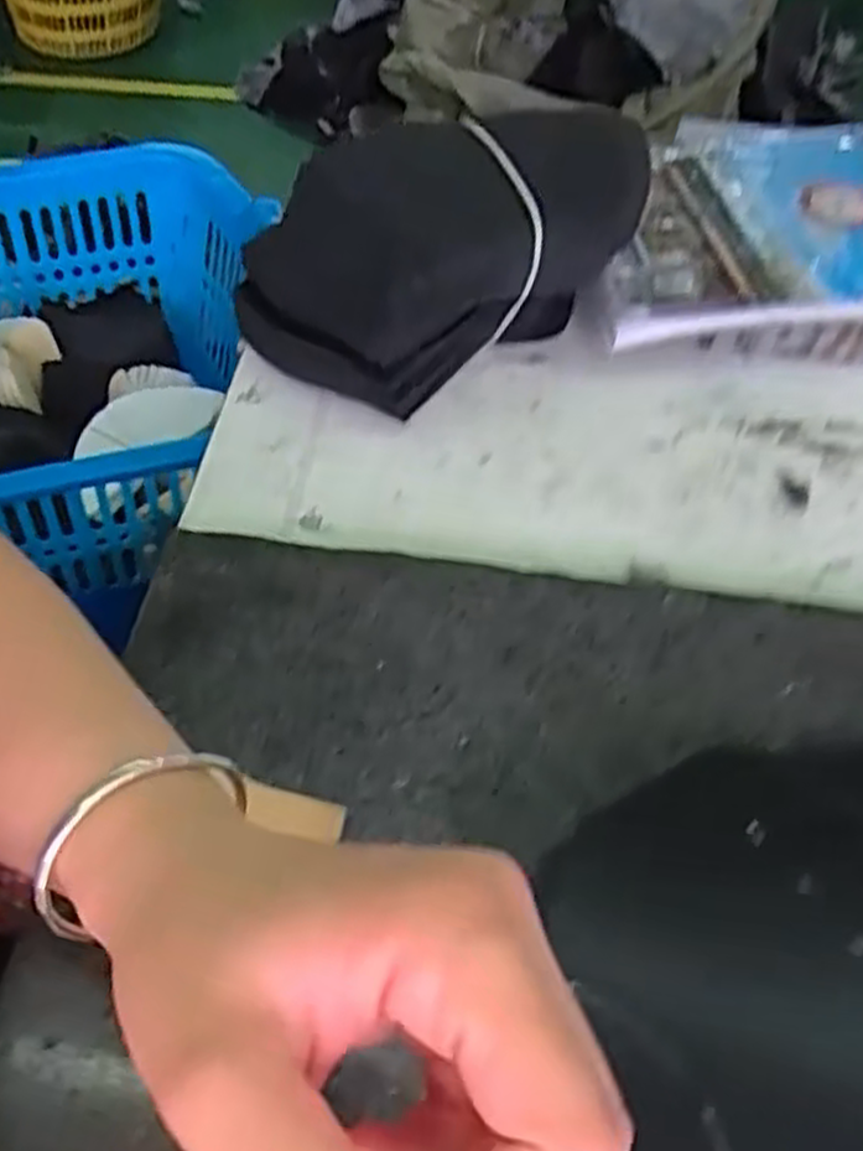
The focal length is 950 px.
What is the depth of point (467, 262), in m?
0.48
